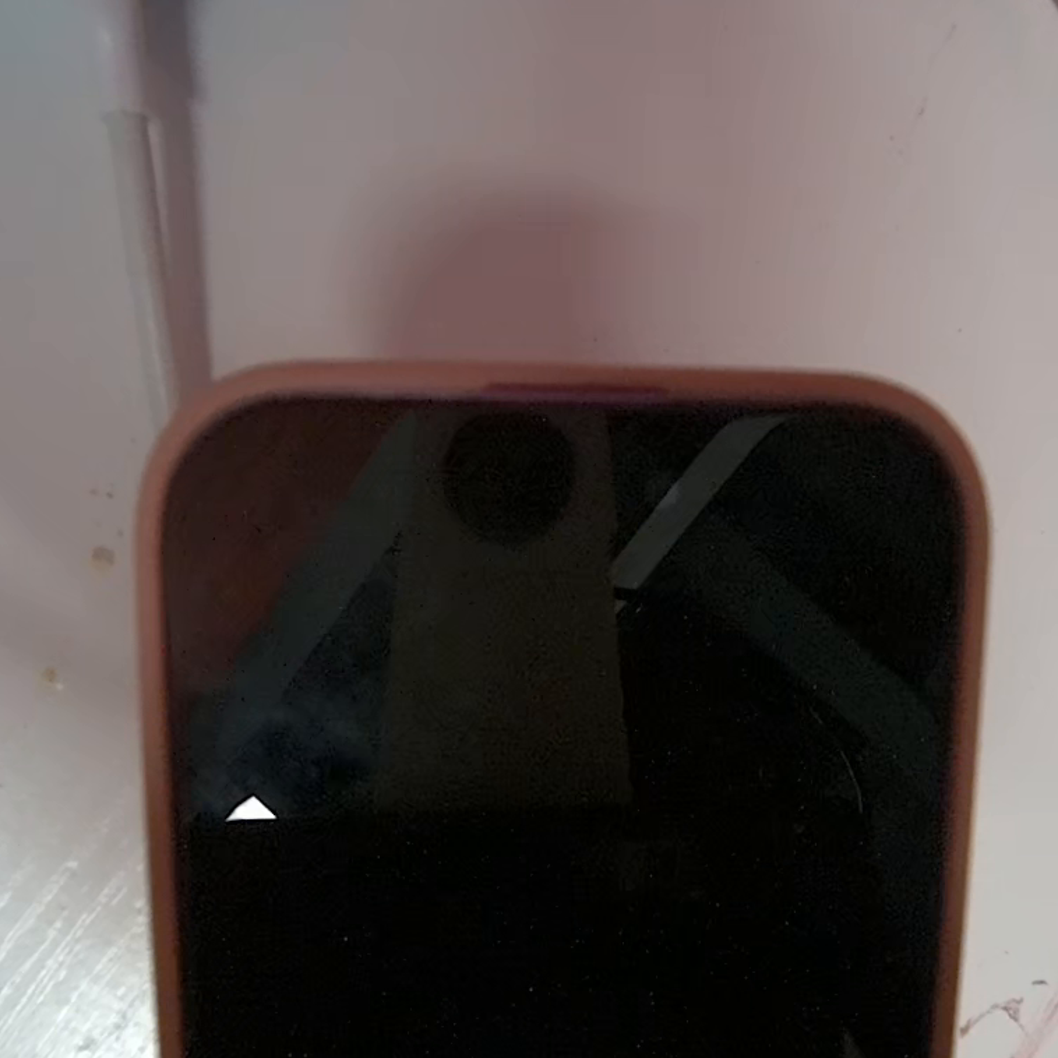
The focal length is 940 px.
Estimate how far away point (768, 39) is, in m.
0.149
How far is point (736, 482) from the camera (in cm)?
7.9
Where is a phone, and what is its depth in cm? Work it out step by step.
Pixel: (565, 631)
Opposite edges: (154, 912), (959, 912)
Size in pixels = 959 - 154 = 805 px
Actual size ≈ 7.1 cm
Depth = focal length × actual size / size in pixels = 940 × 7.1 / 805 = 8.3 cm
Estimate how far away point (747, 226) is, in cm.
15.2
